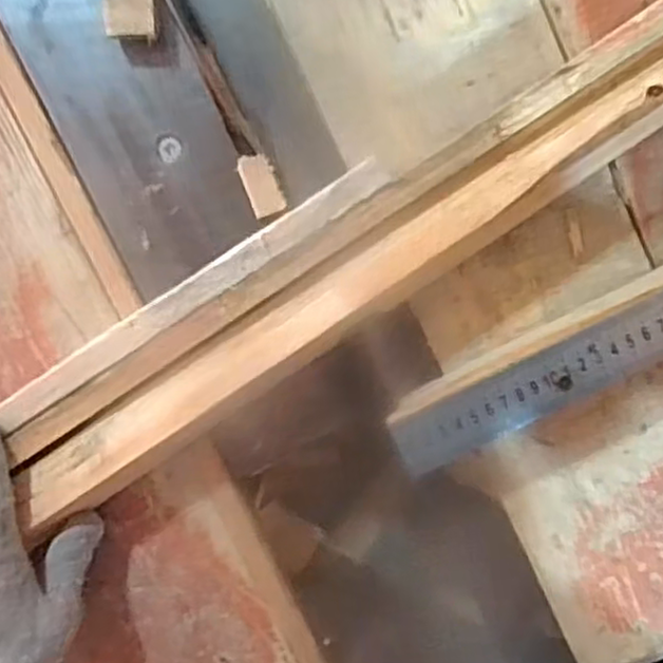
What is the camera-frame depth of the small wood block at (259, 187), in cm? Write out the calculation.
Opposite edges: (246, 154), (272, 219)
Actual size across the line of sight ~ 4.4 cm
Size in the image = sqrt((272 - 246)**2 + (219 - 154)**2) = 70 px
Focal length ~ 730 px
Distance from the camera = focal length * actual size / size in the image = 730 * 4.4 / 70 = 45.9 cm
